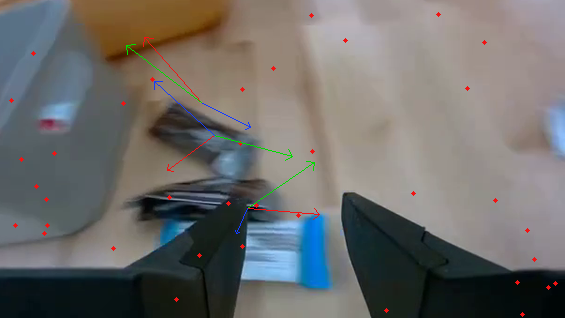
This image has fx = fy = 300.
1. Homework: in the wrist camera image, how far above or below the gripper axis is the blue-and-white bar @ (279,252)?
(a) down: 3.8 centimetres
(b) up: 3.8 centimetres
a
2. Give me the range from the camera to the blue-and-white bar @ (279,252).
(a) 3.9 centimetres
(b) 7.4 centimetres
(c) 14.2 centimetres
c
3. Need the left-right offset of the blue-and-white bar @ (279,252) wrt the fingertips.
left: 0.5 centimetres
